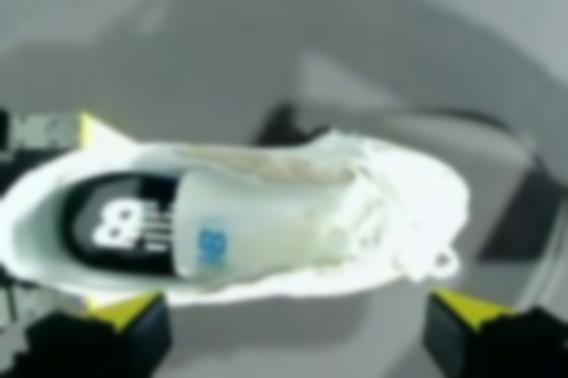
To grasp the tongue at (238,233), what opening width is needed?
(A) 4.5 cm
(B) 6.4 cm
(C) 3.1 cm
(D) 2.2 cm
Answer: (A) 4.5 cm
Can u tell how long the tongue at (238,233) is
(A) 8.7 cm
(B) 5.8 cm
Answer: (A) 8.7 cm
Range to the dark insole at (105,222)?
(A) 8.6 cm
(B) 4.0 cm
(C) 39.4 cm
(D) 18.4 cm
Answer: (D) 18.4 cm
